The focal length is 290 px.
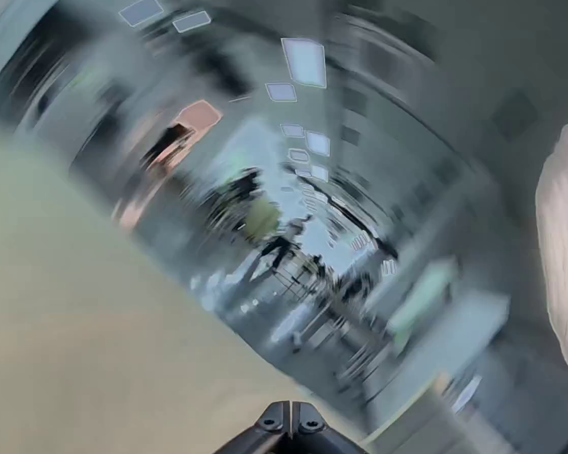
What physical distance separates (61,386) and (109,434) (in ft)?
0.332

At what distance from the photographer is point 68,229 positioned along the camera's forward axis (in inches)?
24.71

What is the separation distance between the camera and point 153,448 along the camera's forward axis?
13.13 inches

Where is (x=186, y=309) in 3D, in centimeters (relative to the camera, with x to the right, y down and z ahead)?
(-34.2, 27.9, 93.8)

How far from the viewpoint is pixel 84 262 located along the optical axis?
0.594 metres

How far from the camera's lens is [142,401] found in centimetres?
40.7

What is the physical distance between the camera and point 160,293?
85.7cm

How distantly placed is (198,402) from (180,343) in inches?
7.68

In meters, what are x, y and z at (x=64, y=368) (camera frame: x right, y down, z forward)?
(-0.340, 0.195, 0.318)

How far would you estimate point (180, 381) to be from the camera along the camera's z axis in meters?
0.555

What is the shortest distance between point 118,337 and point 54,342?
0.171m

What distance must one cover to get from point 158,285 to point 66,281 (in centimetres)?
42.5

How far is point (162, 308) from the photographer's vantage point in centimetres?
77.4

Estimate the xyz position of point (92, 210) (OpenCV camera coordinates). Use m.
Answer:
(-0.657, -0.084, 0.859)

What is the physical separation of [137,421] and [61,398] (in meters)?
0.142

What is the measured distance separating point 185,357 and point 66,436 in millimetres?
446

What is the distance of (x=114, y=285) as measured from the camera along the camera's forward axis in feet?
2.111

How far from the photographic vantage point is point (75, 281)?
1.670ft
